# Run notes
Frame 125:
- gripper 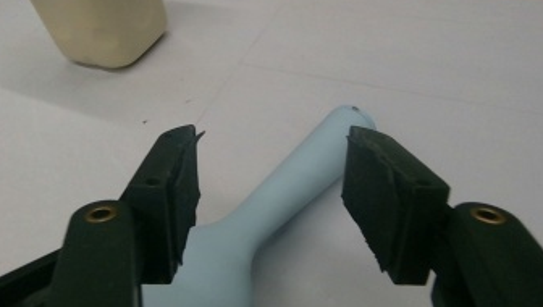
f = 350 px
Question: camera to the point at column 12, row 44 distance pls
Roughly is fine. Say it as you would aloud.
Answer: thirty-two centimetres

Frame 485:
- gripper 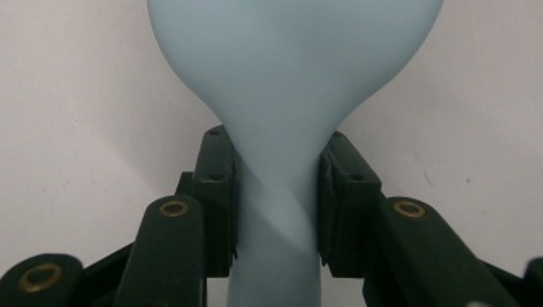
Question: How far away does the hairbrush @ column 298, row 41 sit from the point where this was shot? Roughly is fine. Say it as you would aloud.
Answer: seven centimetres

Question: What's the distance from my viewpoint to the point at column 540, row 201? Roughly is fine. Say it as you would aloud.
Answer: fifteen centimetres

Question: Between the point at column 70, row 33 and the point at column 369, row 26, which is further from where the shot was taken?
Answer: the point at column 70, row 33

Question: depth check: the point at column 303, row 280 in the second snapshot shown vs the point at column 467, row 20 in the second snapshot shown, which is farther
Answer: the point at column 467, row 20 in the second snapshot shown

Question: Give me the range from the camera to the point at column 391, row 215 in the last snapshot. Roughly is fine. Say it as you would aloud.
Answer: seven centimetres

